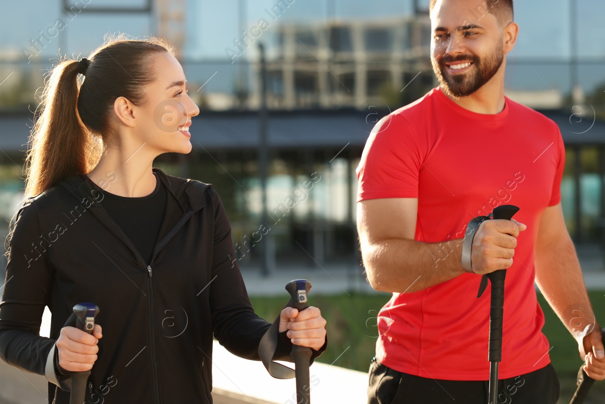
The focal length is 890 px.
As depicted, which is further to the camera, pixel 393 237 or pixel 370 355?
pixel 370 355

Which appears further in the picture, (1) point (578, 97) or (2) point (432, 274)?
(1) point (578, 97)

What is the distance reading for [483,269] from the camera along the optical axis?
227 cm

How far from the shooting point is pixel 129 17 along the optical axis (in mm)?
20819

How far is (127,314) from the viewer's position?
237cm

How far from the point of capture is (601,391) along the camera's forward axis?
27.4 ft

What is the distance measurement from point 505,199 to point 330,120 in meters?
18.8

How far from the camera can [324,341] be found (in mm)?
2284

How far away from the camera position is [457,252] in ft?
7.89

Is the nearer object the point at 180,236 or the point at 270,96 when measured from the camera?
the point at 180,236

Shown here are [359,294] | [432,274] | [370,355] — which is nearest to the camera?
[432,274]

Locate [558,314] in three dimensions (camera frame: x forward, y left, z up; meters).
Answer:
(3.06, -0.87, -0.38)

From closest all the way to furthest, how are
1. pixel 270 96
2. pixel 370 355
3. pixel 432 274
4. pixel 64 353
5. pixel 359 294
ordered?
pixel 64 353 < pixel 432 274 < pixel 370 355 < pixel 359 294 < pixel 270 96

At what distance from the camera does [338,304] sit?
35.8 feet

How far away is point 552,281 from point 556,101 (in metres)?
20.1

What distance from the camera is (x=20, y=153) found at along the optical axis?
774 inches

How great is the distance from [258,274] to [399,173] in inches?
640

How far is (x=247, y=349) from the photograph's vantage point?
8.04 ft

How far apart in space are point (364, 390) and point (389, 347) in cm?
174

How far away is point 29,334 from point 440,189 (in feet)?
4.12

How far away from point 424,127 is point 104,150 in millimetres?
971

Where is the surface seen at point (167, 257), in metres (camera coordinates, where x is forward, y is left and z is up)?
(2.44, 0.37, -0.15)

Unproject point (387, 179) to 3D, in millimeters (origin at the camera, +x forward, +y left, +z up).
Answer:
(2662, -251, 66)
